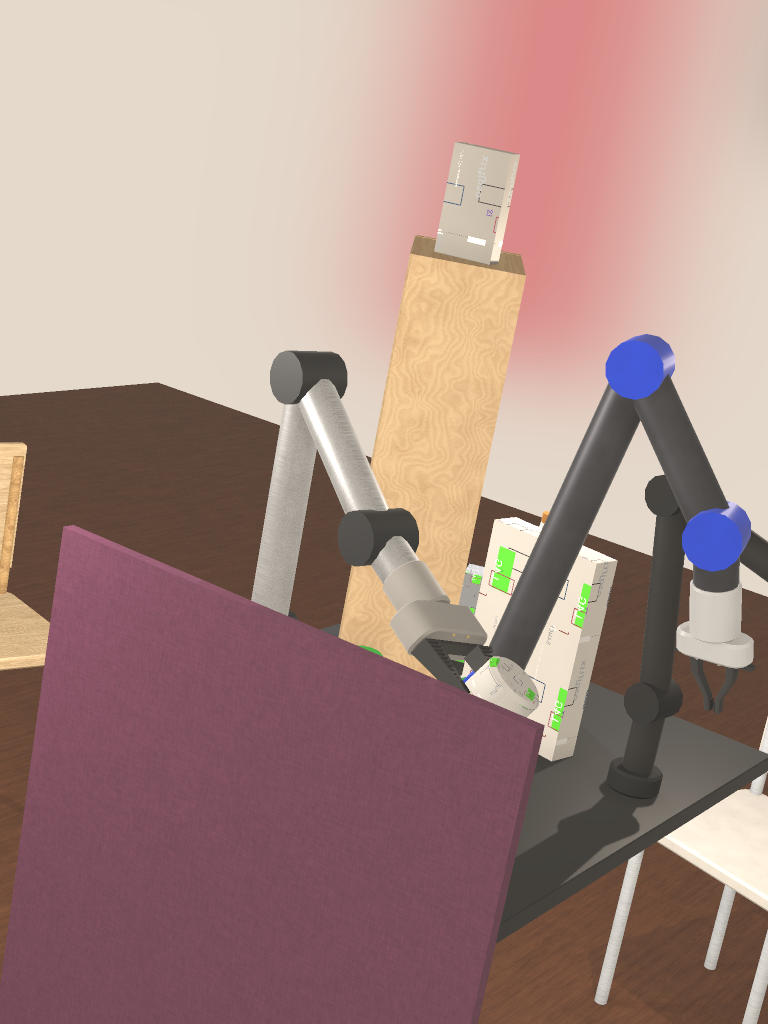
[request] Estimate, in the real 3D scene, the distance from point 539,707 to the box at 476,203.
A. 0.37 meters
B. 0.78 meters
[reply] B. 0.78 meters
[request] Estimate, in the real 3D scene, the distance from point 681,951 to point 100,439.
A. 4.35 meters
B. 7.80 meters
C. 14.00 meters
D. 2.42 meters
[reply] A. 4.35 meters
[request] Estimate, in the real 3D scene, the distance from point 272,540 to point 468,174.
A. 0.41 meters
B. 0.64 meters
C. 1.00 meters
[reply] B. 0.64 meters
[request] Estimate, in the real 3D scene, the distance from point 621,1018 to point 316,775.
A. 7.86 meters
B. 3.00 meters
C. 4.86 meters
D. 1.85 meters
[reply] D. 1.85 meters
